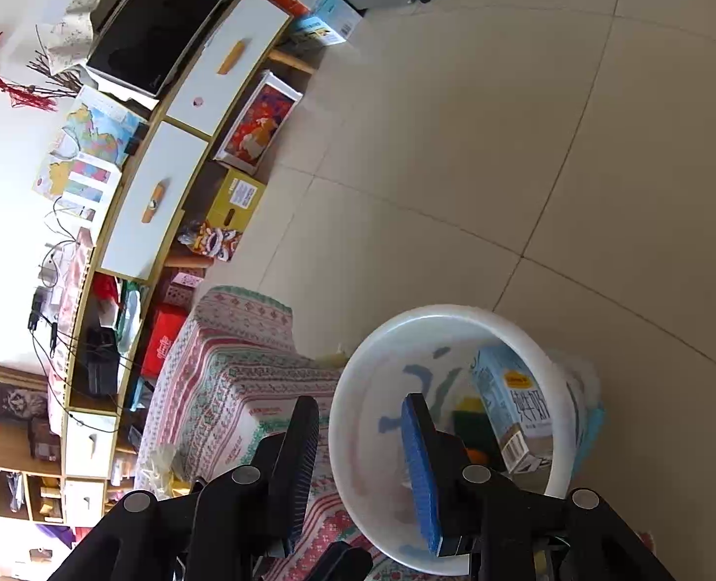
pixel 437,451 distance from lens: 7.3cm
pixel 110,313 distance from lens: 105.4cm
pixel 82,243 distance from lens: 91.7cm
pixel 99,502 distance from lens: 113.9cm
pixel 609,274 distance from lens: 44.0cm
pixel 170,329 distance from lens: 120.7cm
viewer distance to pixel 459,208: 63.7cm
